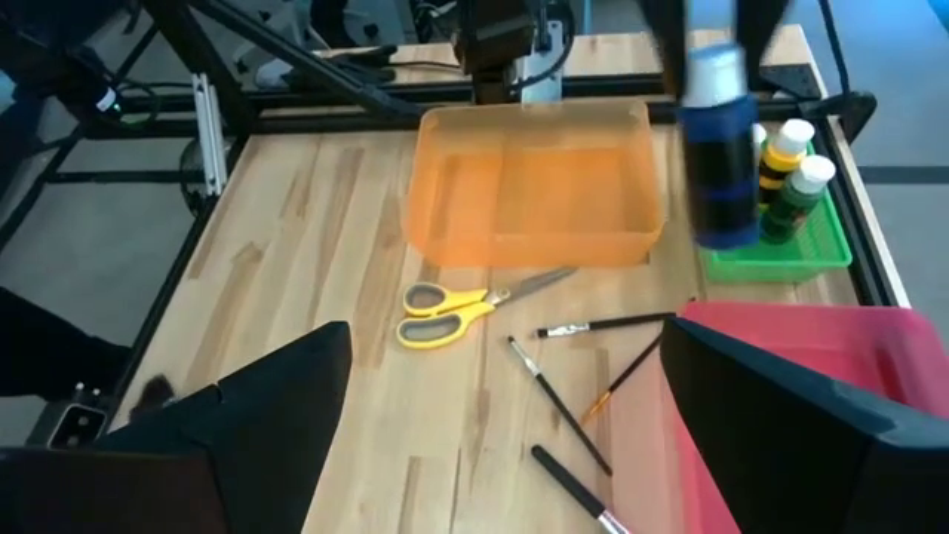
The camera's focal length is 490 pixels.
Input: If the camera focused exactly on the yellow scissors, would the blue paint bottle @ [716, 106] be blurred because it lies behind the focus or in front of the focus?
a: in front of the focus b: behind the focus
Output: a
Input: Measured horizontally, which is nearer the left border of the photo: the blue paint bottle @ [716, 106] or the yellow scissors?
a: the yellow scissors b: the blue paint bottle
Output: a
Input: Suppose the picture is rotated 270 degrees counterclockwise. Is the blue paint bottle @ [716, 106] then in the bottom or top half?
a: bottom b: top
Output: a
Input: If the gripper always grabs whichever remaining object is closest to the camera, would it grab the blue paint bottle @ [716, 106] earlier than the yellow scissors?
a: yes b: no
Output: a
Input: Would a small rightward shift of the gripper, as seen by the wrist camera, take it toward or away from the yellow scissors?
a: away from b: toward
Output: a
